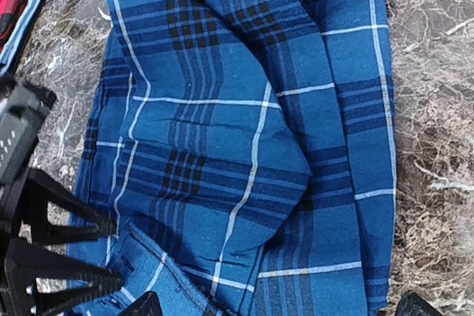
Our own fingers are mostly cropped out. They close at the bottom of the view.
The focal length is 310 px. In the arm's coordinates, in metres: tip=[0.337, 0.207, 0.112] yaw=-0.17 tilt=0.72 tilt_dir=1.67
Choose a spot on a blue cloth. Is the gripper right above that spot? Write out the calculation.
Blue cloth: pixel (238, 158)
Spot straight below the gripper: (307, 279)
Offset right in the image ≈ -0.046 m
Offset up in the image ≈ 0.073 m
Image right, in the arm's axes = (cos(yaw), sin(yaw)) = (cos(-0.17), sin(-0.17)) = (0.986, -0.169)
Image up, in the arm's axes = (-sin(yaw), cos(yaw)) = (0.169, 0.986)
Move = offset right * image right + offset up * image up = -0.046 * (0.986, -0.169) + 0.073 * (0.169, 0.986) = (-0.033, 0.080) m
New position = tip + move = (0.337, 0.207) + (-0.033, 0.080) = (0.304, 0.287) m
Length of the move = sqrt((-0.033)^2 + 0.080^2) = 0.087 m
Lined up (within 0.02 m)? 0.087 >= 0.02, so no
